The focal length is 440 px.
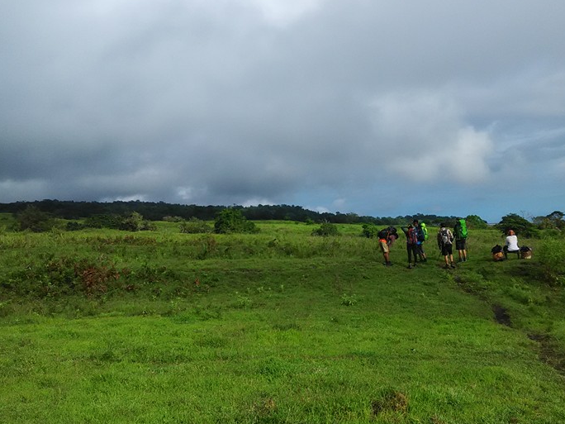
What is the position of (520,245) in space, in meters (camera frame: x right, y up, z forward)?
(15.93, -2.23, 28.02)

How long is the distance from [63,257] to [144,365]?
53.7 feet

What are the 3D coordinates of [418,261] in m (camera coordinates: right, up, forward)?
(7.65, -2.80, 24.08)

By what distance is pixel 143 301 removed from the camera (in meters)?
20.1

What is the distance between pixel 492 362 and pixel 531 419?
3.62 meters

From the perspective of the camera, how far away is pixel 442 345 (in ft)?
39.2

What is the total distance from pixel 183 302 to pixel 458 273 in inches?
521

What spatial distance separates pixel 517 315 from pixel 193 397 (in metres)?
12.9

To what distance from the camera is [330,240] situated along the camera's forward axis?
3176cm

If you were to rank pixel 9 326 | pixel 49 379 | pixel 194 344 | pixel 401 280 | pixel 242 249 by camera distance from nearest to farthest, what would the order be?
pixel 49 379
pixel 194 344
pixel 9 326
pixel 401 280
pixel 242 249

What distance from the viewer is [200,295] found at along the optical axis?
2072 cm

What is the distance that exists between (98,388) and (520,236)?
43851 mm

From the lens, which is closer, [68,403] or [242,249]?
[68,403]

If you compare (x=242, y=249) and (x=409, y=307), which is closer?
(x=409, y=307)

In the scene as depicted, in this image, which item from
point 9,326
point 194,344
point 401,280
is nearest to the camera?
point 194,344

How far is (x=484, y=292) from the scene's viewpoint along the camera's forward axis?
61.2ft

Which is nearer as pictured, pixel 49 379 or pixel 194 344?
pixel 49 379

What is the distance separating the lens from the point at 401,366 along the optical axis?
9.72m

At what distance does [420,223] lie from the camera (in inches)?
915

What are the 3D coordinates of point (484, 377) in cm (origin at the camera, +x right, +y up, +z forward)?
(413, -338, 862)

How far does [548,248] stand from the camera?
64.0 ft

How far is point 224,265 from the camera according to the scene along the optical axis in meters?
24.1

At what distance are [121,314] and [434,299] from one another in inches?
495
